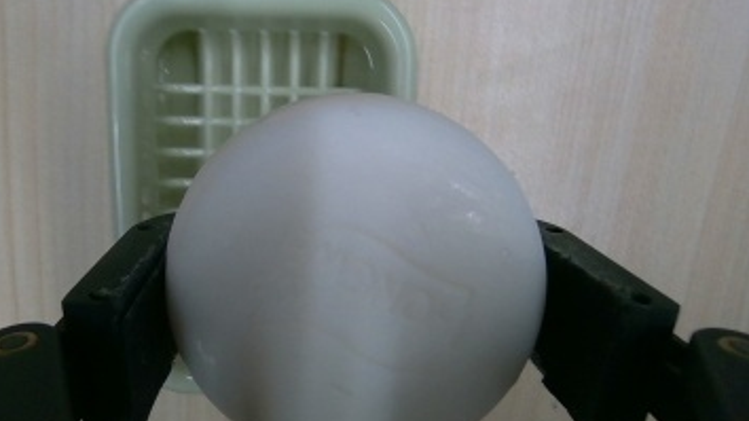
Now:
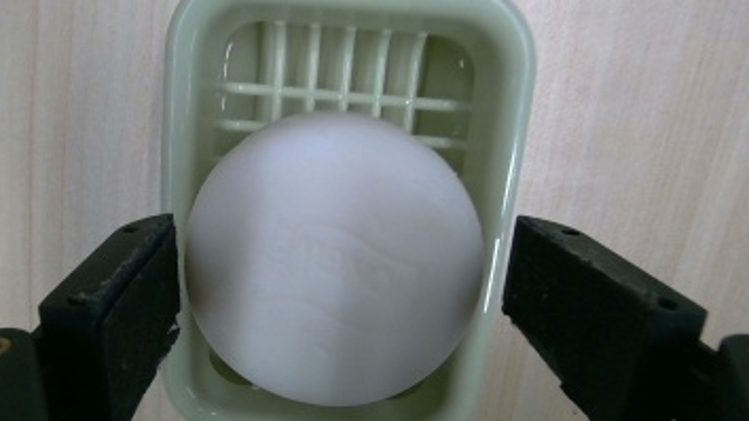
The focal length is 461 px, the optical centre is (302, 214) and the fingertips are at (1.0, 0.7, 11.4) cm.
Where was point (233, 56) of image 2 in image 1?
[169, 60]
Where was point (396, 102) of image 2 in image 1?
[311, 93]
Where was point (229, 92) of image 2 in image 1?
[169, 92]
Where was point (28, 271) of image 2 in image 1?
[12, 265]
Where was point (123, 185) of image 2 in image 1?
[89, 181]
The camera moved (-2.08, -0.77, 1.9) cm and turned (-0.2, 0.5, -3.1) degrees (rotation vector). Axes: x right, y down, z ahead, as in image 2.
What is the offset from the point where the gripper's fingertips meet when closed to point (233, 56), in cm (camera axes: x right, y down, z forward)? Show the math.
In image 1: (169, 60)
Lens distortion: small
Without the rotation = (169, 60) rotated by (0.2, -0.5, 3.1) degrees = (173, 51)
Disparity in x = 173 - 233 = -60 px
Pixels from centre = 173 - 302 = -129 px
Depth = (focal length · move right - pixels from centre · move ahead) / disparity = (461 · (-2.08) - (-129) · 1.9) / (-60) = (-958.88 - (-245.1)) / (-60) = -713.78 / (-60) = 11.9 cm
Right of the camera = (x - centre x) · depth / focal length = (233 - 302) · 11.9 / 461 = -1.8 cm
Down from the camera = (y - centre y) · depth / focal length = (56 - 214) · 11.9 / 461 = -4.1 cm
From the fingertips = (right, down, depth) - fingertips = (-1.8, -4.1, 11.9) - (1.0, 0.7, 11.4) = (-2.8, -4.8, 0.5) cm
Between the fingers? no
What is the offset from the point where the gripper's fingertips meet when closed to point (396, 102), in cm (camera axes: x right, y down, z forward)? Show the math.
In image 1: (311, 93)
Lens distortion: small
Without the rotation = (311, 93) rotated by (0.2, -0.5, 3.1) degrees = (314, 92)
Disparity in x = 314 - 396 = -82 px
Pixels from centre = 314 - 302 = 12 px
Depth = (focal length · move right - pixels from centre · move ahead) / disparity = (461 · (-2.08) - 12 · 1.9) / (-82) = (-958.88 - 22.8) / (-82) = -981.68 / (-82) = 12.0 cm
Right of the camera = (x - centre x) · depth / focal length = (396 - 302) · 12.0 / 461 = 2.4 cm
Down from the camera = (y - centre y) · depth / focal length = (102 - 214) · 12.0 / 461 = -2.9 cm
From the fingertips = (right, down, depth) - fingertips = (2.4, -2.9, 12.0) - (1.0, 0.7, 11.4) = (1.4, -3.6, 0.6) cm
Between the fingers? no
